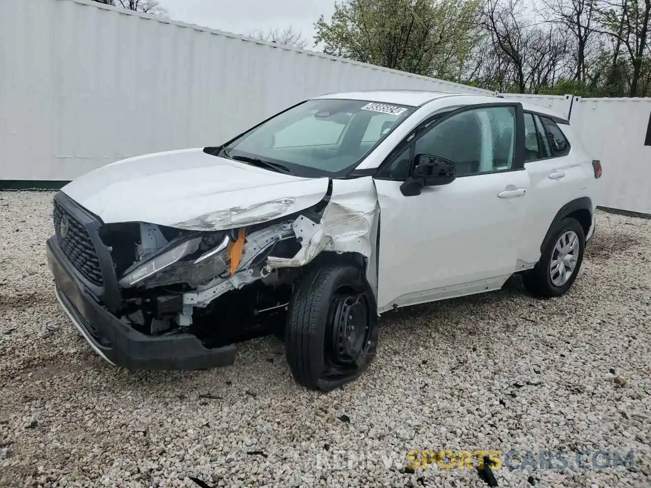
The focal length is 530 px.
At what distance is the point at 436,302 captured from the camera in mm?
4551

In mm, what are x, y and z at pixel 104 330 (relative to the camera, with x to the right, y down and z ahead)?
(-1062, 414, 2535)

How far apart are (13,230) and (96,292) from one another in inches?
157

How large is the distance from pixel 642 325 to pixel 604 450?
2.13m

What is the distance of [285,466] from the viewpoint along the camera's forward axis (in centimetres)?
242

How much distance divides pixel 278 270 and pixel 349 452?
1.00 meters

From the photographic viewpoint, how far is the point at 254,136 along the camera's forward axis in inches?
161

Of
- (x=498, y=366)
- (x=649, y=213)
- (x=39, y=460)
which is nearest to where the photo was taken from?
(x=39, y=460)

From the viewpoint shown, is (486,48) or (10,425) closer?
(10,425)

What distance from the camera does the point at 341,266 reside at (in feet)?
9.80

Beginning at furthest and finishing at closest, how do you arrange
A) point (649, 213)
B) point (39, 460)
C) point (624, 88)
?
1. point (624, 88)
2. point (649, 213)
3. point (39, 460)

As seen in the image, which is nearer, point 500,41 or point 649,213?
point 649,213

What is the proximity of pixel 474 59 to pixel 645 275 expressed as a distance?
2108cm

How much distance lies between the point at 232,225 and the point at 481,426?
1.70 metres

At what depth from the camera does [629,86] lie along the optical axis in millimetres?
19828

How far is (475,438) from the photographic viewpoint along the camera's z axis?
2.74 m

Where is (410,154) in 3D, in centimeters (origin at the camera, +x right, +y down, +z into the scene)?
(54, -57, 334)

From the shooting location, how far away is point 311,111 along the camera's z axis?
4.10 metres

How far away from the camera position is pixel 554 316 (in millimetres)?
4453

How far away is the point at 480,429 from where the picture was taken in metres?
2.82

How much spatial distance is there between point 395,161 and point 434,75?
21419mm

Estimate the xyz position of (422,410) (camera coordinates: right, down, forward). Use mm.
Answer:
(545, 932, 2951)

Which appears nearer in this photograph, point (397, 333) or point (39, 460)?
point (39, 460)
